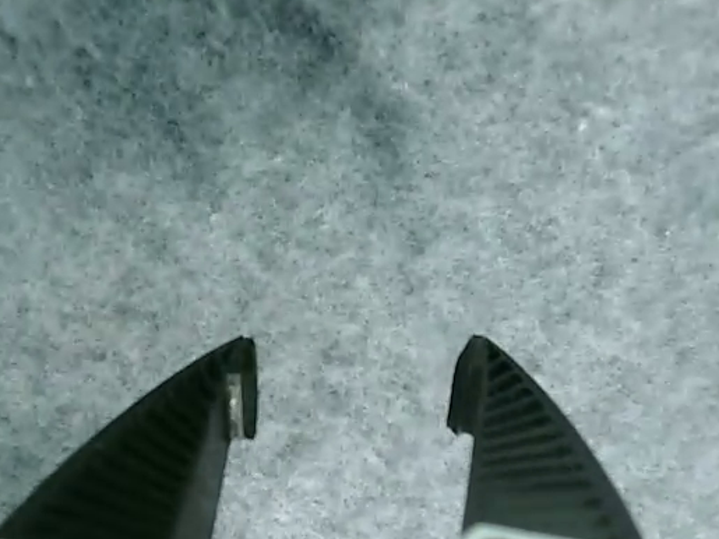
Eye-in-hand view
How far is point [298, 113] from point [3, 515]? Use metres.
0.14m.

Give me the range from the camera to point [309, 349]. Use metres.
0.17m.

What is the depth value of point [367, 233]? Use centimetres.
16cm.

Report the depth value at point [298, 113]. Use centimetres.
15cm.

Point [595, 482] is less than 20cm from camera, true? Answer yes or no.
Yes.

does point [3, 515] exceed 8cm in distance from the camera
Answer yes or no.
Yes.

